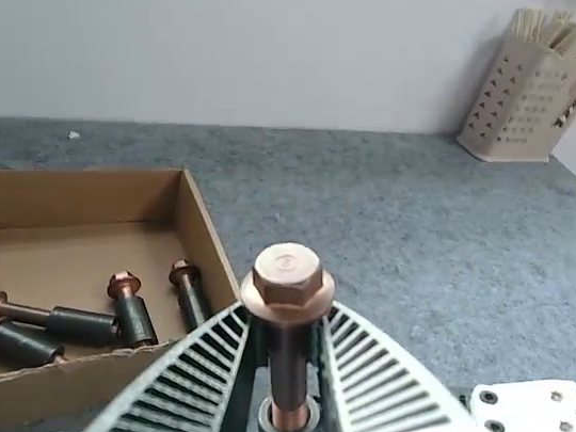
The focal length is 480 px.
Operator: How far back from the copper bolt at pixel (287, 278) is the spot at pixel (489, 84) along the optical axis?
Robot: 19.9 in, approximately.
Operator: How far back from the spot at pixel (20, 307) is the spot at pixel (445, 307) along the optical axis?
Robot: 4.5 in, approximately.
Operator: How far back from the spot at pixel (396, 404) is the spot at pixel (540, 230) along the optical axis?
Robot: 17.5 in, approximately.
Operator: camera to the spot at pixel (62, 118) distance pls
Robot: Depth: 18.2 in.
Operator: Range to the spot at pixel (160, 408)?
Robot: Around 3.5 in.
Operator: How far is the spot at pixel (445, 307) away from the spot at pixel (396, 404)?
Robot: About 12.6 in, straight-line.
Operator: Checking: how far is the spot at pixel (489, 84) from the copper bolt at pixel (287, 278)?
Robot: Around 23.5 in, point to point.
